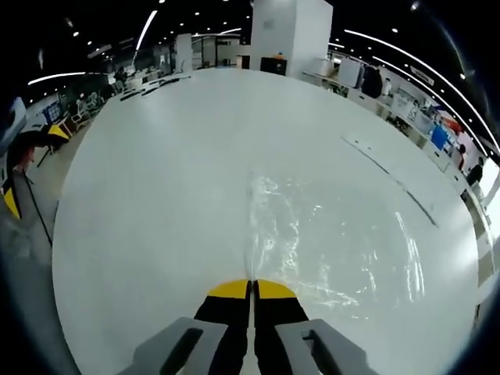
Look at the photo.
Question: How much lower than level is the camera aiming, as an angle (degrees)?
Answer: 46

